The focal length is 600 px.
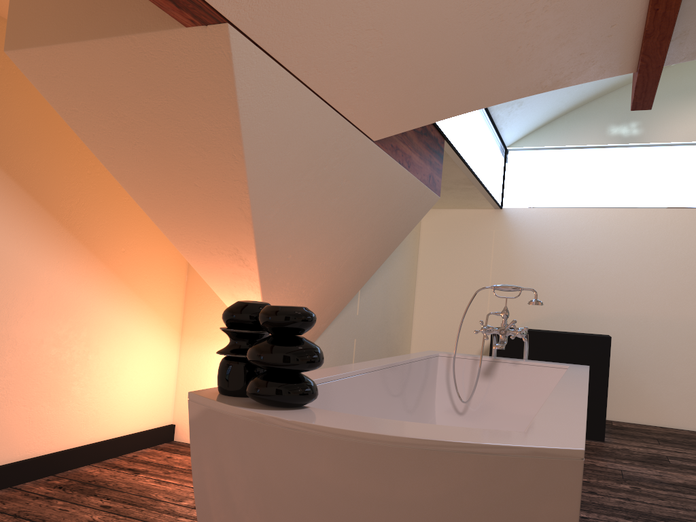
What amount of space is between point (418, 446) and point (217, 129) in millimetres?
1268

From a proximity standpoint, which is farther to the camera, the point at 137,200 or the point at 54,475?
the point at 54,475

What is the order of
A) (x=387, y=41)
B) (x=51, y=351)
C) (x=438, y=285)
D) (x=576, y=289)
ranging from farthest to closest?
(x=438, y=285)
(x=576, y=289)
(x=51, y=351)
(x=387, y=41)

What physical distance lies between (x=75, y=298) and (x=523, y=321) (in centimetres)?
416

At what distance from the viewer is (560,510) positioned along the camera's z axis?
1023mm

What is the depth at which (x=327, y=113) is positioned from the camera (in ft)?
6.98

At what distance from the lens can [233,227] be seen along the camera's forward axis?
2.34 meters

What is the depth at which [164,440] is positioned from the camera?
3461 mm

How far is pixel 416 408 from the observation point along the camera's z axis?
269 centimetres

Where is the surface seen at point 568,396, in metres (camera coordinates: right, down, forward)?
(0.62, 0.31, 1.69)

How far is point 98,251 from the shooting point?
2921mm

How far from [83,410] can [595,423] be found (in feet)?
11.4

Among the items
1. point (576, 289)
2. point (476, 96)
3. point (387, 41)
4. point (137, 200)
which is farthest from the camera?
point (576, 289)

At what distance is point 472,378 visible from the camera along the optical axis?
2982 mm

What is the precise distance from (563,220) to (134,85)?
469 centimetres

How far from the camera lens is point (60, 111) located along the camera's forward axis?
6.56ft

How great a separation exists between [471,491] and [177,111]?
1423mm

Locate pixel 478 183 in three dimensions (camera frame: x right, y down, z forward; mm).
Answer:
(1043, -811, 4826)

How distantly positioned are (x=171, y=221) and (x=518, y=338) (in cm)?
310

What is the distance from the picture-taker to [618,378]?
540 centimetres

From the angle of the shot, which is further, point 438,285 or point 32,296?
point 438,285

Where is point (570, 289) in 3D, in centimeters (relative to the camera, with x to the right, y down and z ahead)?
(207, 4, 559)

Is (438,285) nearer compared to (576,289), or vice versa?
(576,289)
